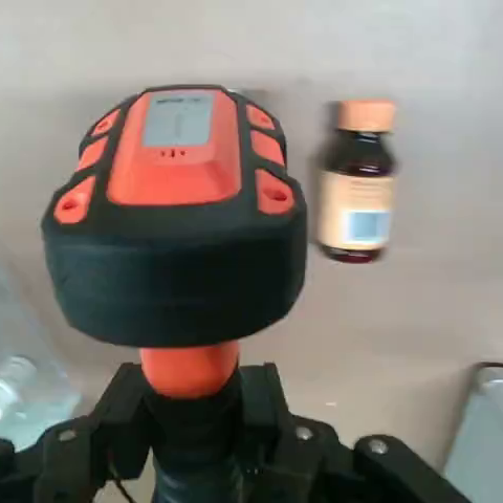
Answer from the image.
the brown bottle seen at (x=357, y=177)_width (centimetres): 4.1
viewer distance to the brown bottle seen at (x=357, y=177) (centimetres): 24.1
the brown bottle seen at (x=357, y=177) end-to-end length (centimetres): 9.8
